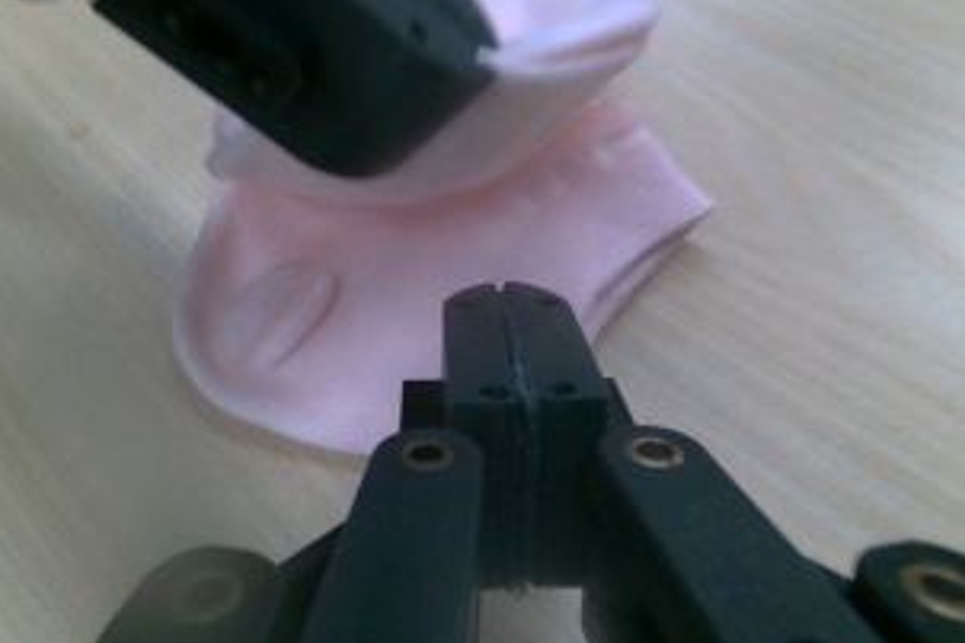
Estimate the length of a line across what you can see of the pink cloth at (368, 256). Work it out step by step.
Physical span: about 9.9 cm
Endpoints: (180, 360), (634, 111)
Apparent span = sqrt((634 - 180)^2 + (360 - 111)^2) = 518 px
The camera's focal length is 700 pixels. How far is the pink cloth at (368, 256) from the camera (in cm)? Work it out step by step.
Distance from the camera = focal length * physical span / apparent span = 700 * 9.9 / 518 = 13.4 cm
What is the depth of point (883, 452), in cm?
11.6
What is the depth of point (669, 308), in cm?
13.1
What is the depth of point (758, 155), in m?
0.15
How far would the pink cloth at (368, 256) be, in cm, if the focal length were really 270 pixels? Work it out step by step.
Distance from the camera = focal length * physical span / apparent span = 270 * 9.9 / 518 = 5.2 cm
